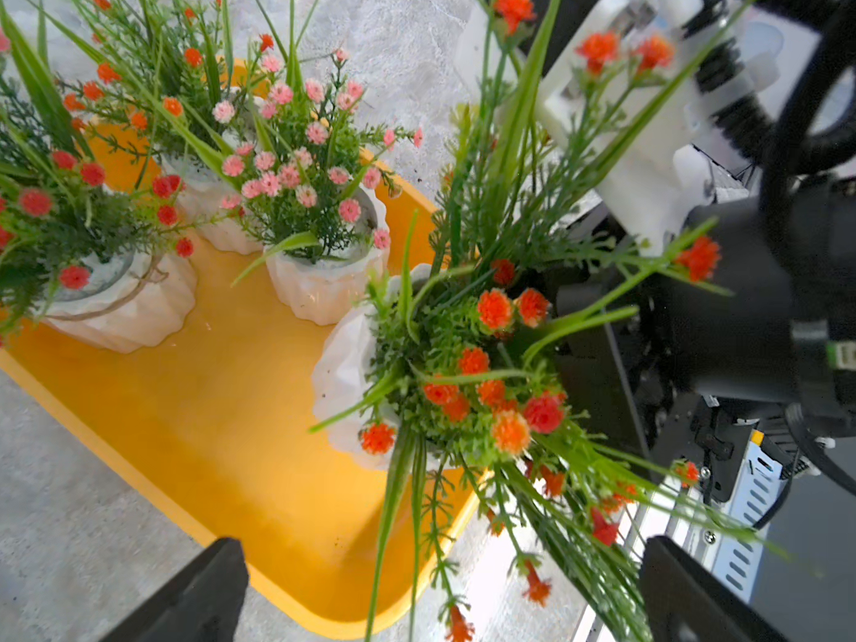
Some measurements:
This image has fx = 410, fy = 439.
fingertip-to-twine pot located at (134, 304) lateral offset (centimeters; count right as positive):
-19.6
TCP approach distance the twine pot located at (134, 304) (centimeters):
17.6
